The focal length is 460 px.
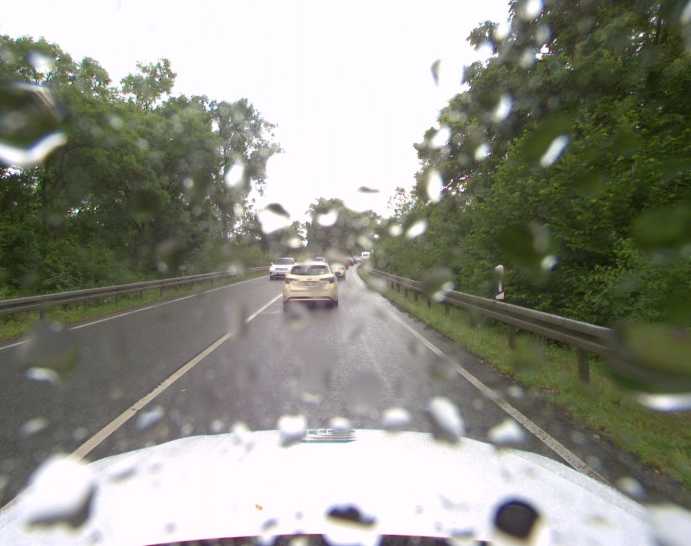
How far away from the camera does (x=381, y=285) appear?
24.2m

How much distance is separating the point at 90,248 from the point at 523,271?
17800mm

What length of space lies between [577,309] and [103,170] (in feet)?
69.3

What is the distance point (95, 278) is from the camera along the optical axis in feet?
55.6

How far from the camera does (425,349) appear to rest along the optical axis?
7687 mm

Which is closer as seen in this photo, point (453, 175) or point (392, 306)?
point (392, 306)

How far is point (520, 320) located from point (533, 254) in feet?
9.63

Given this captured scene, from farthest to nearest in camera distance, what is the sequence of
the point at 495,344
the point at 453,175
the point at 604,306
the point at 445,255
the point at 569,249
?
the point at 453,175
the point at 445,255
the point at 569,249
the point at 604,306
the point at 495,344

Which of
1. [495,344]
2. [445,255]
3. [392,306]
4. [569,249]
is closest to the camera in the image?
[495,344]

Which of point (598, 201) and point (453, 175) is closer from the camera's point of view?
point (598, 201)

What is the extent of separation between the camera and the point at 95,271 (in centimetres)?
1766

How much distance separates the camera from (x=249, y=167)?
5869 centimetres

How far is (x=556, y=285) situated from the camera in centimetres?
943

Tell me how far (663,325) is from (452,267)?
10.1m

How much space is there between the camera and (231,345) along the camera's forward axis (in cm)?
806

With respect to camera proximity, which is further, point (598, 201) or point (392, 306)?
point (392, 306)

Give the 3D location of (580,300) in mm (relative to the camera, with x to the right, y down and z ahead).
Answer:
(4170, 479, 8578)

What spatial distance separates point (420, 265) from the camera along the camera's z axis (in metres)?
18.7

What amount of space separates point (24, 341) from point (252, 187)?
65.4m

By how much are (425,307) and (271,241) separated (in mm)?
59173

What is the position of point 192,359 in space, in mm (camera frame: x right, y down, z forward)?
(-2329, 1287, 6782)

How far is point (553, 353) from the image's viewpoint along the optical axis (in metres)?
7.06

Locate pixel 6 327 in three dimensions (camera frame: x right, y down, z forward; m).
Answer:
(-8.07, 1.28, 10.35)
